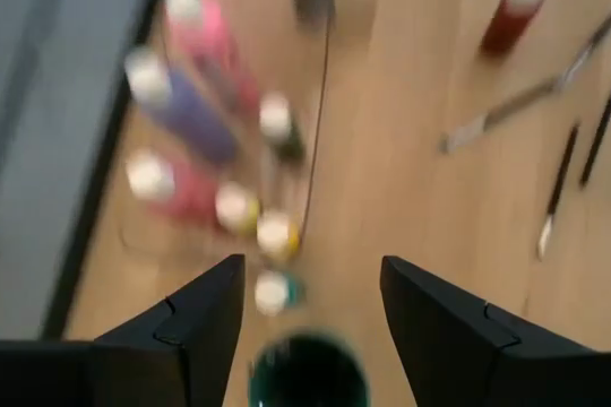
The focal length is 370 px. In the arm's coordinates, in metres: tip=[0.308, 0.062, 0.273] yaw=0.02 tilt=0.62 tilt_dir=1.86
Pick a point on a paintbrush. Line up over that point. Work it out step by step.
Paintbrush: pixel (552, 207)
Where the gripper would land: (341, 292)
Offset right in the image ≈ 0.206 m
Offset up in the image ≈ 0.078 m
Image right, in the arm's axes = (cos(yaw), sin(yaw)) = (cos(0.02), sin(0.02)) = (1.000, 0.020)
Image up, in the arm's axes = (-sin(yaw), cos(yaw)) = (-0.020, 1.000)
Move = offset right * image right + offset up * image up = 0.206 * (1.000, 0.020) + 0.078 * (-0.020, 1.000) = (0.204, 0.082) m
New position = tip + move = (0.308, 0.062) + (0.204, 0.082) = (0.512, 0.144) m
Distance to move = sqrt(0.204^2 + 0.082^2) = 0.220 m
Lined up already (within 0.02 m)? 0.220 >= 0.02, so no
